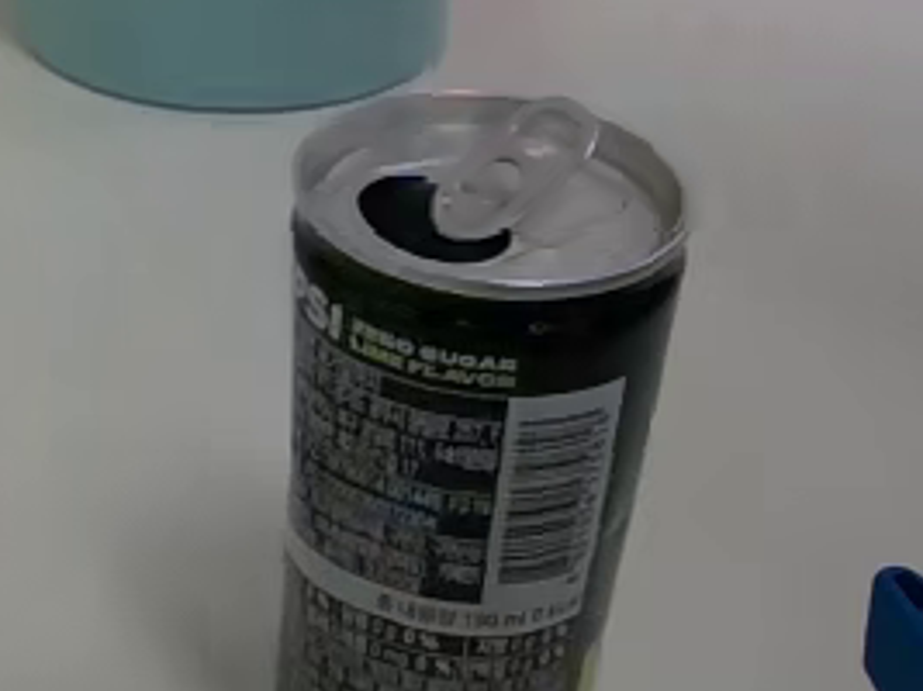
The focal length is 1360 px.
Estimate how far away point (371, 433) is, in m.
0.173
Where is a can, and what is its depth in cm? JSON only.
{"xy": [468, 464], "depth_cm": 17.1}
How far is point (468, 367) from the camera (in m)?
0.164
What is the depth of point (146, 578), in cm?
25.3
